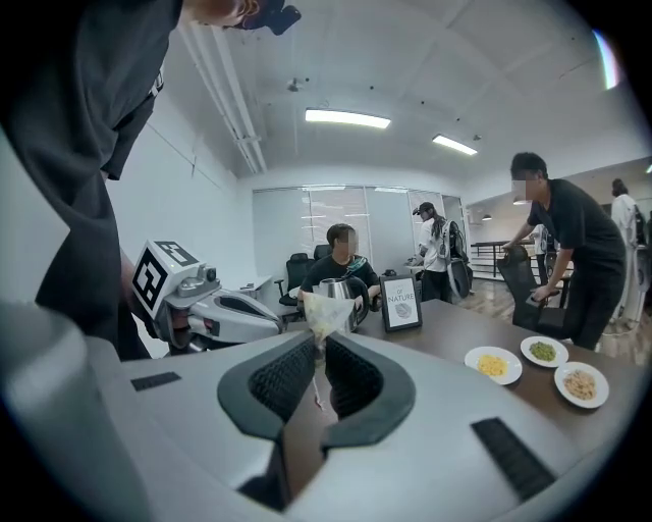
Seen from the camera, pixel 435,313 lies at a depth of 58 cm.
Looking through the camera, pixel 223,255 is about 202 cm away.
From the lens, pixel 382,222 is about 305 cm away.
